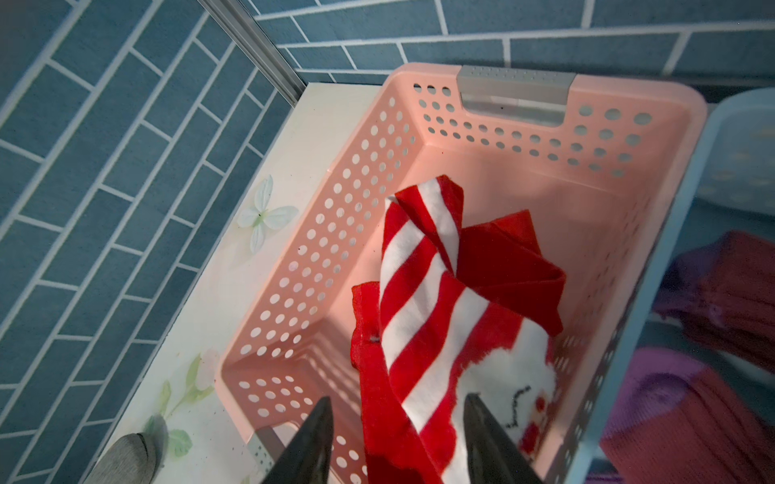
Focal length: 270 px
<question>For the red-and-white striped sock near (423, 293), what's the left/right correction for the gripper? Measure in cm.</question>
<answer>1.6 to the right</answer>
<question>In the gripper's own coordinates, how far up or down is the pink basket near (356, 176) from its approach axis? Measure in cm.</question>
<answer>3.4 up</answer>
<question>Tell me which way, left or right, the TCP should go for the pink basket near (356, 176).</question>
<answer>left</answer>
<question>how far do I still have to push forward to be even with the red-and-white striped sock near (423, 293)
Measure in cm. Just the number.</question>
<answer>5.6</answer>
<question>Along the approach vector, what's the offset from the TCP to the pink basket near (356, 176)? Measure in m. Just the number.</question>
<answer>0.187</answer>
